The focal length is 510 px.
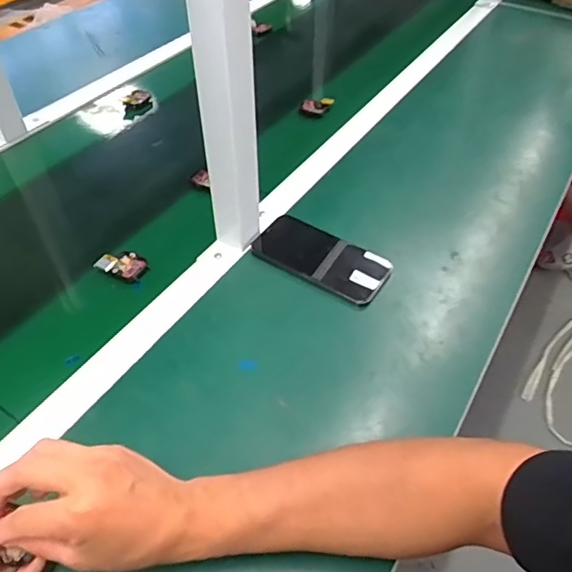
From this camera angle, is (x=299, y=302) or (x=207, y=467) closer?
(x=207, y=467)

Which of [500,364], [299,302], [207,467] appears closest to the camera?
[207,467]

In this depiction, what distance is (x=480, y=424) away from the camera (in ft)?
3.72

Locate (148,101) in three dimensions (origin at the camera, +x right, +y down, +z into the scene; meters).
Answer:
(-0.227, -0.305, 0.849)

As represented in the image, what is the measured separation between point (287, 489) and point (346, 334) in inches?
7.96

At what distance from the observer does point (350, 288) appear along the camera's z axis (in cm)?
56.8

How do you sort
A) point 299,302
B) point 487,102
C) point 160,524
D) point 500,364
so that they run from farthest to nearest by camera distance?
point 500,364 → point 487,102 → point 299,302 → point 160,524

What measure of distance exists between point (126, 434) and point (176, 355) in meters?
0.09

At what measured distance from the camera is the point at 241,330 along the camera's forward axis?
0.53 meters

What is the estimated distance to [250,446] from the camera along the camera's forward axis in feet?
1.53

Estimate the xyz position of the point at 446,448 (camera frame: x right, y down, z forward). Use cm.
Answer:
(11.8, 12.0, 38.0)

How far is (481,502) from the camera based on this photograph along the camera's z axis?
0.36 metres

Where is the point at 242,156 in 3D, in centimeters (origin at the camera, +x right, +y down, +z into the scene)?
(-4.5, -13.4, 53.2)

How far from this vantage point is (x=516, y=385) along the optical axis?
1.19m

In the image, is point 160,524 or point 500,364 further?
point 500,364

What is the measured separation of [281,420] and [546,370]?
983mm

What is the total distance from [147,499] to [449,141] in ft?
2.21

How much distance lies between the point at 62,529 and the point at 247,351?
23.5cm

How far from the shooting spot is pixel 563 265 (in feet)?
4.53

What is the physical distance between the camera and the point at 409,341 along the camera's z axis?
0.53 m

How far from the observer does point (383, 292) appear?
573 mm

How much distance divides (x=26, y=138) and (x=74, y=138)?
68mm

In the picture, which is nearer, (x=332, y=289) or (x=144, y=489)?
(x=144, y=489)
